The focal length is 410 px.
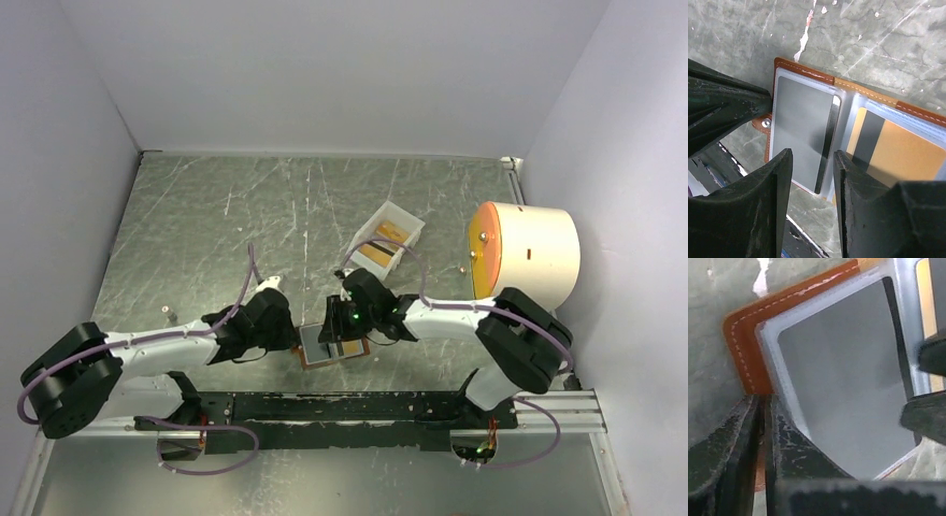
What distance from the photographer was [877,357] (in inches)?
6.66

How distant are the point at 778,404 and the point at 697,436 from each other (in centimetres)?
3.9

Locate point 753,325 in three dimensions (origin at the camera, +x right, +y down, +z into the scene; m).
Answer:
(-0.022, -0.021, 0.140)

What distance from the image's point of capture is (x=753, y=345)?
14.2 centimetres

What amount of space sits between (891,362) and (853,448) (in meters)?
0.041

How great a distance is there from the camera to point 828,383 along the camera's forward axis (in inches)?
6.28

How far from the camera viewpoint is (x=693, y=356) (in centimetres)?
13.7

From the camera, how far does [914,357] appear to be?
18.0cm

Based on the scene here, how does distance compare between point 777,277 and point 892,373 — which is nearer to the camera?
point 777,277

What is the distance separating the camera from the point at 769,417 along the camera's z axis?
0.385 ft

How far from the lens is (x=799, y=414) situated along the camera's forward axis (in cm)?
15.6

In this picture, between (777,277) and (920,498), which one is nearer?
(920,498)

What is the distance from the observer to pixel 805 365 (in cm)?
15.1

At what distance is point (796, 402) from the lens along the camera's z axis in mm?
154

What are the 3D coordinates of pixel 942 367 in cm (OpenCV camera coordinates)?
(5.3, -0.9, 17.9)

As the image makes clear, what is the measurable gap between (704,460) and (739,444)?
1.3cm

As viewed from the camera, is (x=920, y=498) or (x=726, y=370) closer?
(x=920, y=498)

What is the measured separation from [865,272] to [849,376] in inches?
1.61

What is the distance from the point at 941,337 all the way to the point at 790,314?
68 millimetres

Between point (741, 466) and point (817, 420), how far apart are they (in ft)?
0.261

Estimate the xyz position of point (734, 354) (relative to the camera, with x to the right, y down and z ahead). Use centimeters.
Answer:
(-2.9, -1.1, 14.2)

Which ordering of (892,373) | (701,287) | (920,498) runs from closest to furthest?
(920,498), (701,287), (892,373)

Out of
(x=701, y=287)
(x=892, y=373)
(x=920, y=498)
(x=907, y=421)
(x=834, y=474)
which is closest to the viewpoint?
(x=920, y=498)
